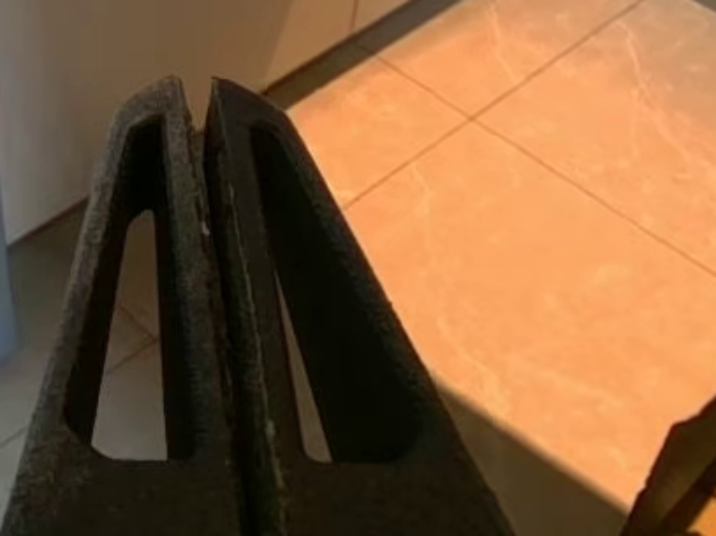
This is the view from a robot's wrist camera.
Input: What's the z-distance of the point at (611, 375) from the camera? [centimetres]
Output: The point at (611, 375) sits about 136.9 cm away.
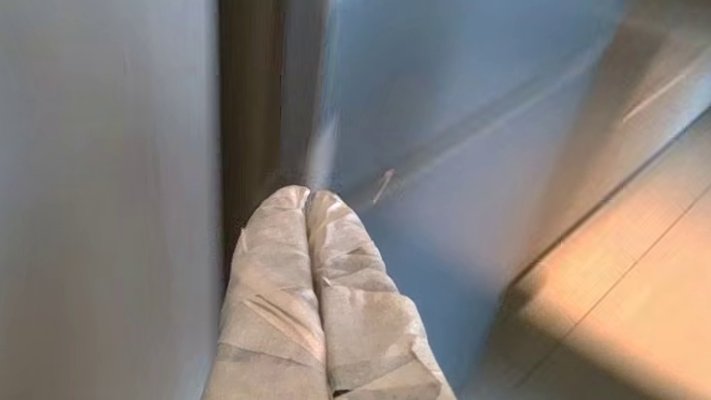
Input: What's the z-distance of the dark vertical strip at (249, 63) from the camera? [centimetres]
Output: The dark vertical strip at (249, 63) sits about 49.5 cm away.
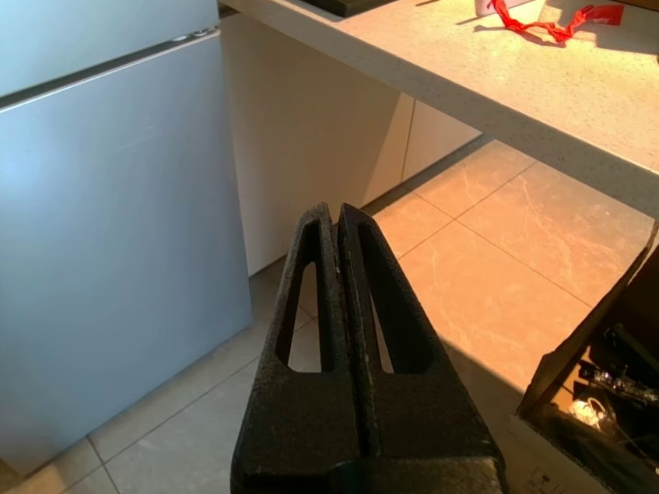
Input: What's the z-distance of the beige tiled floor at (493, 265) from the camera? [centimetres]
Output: The beige tiled floor at (493, 265) sits about 145.2 cm away.
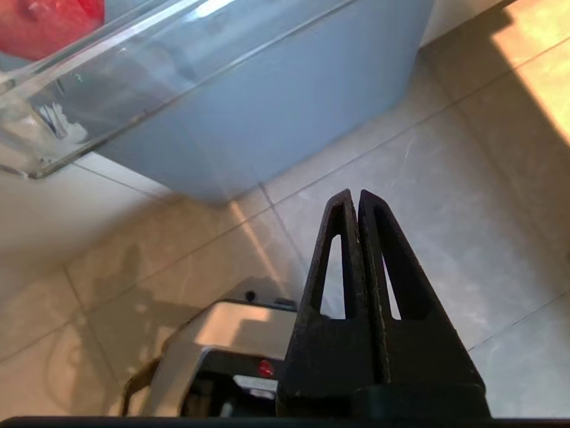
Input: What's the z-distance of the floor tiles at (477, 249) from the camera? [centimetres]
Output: The floor tiles at (477, 249) sits about 97.6 cm away.
